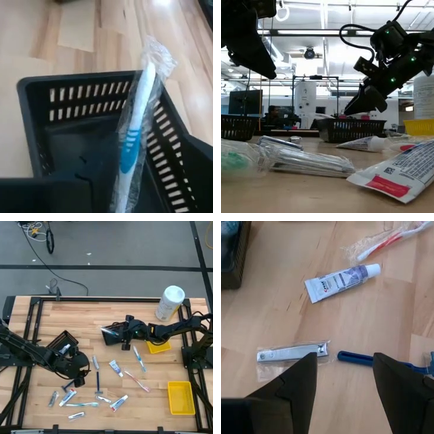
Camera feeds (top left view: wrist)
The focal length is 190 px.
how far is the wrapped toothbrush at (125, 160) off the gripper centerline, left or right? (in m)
left: 0.018
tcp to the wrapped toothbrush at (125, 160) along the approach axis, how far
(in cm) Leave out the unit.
2.2
